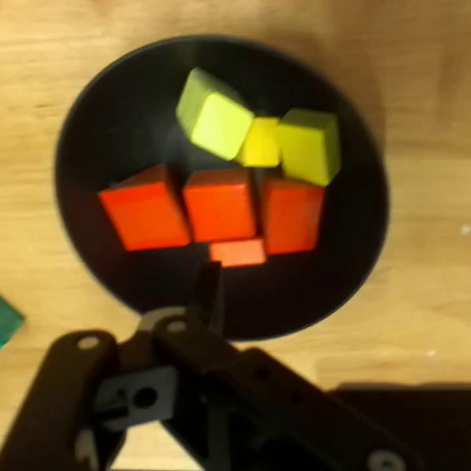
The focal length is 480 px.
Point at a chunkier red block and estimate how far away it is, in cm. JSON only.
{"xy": [292, 198], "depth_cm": 27.3}
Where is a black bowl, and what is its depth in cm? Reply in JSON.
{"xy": [124, 136], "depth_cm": 27.8}
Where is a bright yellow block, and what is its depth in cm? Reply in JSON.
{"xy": [214, 115], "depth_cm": 24.2}
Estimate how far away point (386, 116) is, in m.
0.282
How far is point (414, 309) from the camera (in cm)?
34.6
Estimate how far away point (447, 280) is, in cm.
33.3
